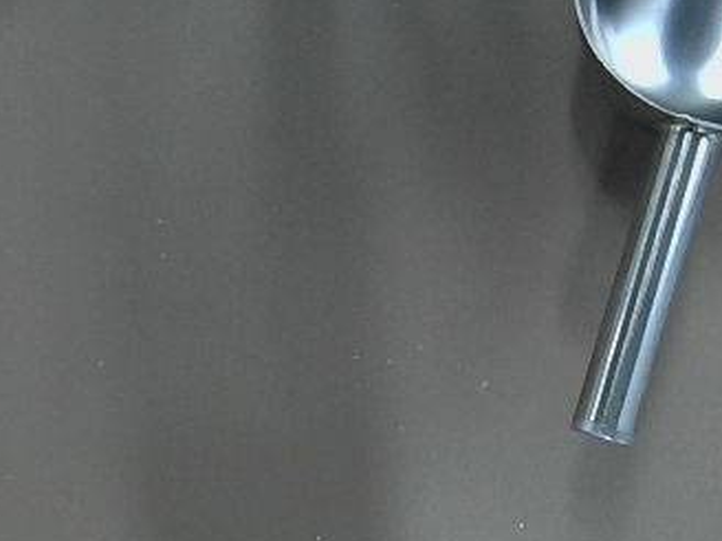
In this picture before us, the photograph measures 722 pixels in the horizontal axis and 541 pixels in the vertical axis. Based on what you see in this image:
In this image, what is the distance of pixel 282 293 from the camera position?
35.6 centimetres

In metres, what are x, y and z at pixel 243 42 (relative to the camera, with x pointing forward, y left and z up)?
(0.361, 0.041, 0.079)

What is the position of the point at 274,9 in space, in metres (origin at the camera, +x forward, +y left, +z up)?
(0.360, 0.030, 0.090)

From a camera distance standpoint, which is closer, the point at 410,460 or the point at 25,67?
the point at 410,460

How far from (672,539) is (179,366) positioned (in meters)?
0.180

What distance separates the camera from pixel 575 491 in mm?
341

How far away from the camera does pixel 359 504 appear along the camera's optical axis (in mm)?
349

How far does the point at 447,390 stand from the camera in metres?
0.347

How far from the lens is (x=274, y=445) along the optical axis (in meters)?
0.354

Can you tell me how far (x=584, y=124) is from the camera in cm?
34.6

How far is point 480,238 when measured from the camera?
34.8 cm

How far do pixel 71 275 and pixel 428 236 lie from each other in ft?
0.418

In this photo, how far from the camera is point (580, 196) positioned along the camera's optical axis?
0.345m

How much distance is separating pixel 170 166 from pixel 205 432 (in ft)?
0.310

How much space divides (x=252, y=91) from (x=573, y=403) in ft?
0.508

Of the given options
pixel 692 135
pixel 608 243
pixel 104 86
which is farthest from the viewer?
pixel 104 86

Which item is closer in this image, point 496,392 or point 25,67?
point 496,392

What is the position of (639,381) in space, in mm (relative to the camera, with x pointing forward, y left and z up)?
(288, -80, -32)

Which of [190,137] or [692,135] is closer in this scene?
[692,135]

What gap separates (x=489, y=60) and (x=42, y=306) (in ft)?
0.587

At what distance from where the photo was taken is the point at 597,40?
0.305 meters

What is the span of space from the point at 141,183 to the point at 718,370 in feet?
0.685

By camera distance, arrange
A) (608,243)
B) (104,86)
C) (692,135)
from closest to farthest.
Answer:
(692,135), (608,243), (104,86)
